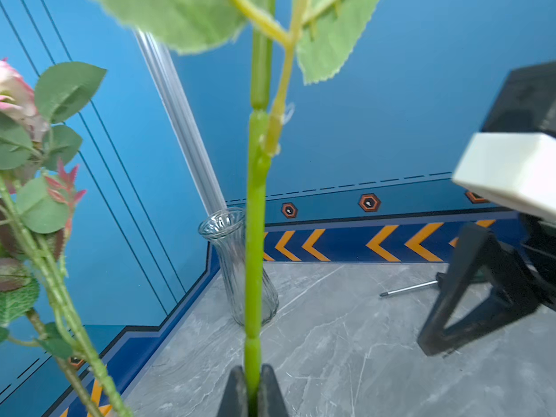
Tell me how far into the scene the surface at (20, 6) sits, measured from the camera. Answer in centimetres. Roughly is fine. 47 centimetres
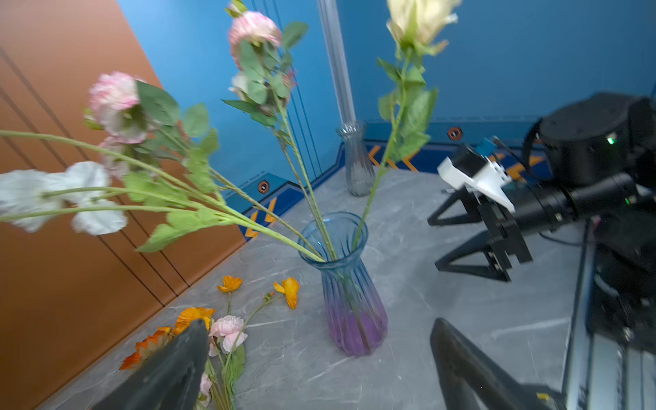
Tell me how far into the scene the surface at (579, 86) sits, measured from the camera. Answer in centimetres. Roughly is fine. 50 centimetres
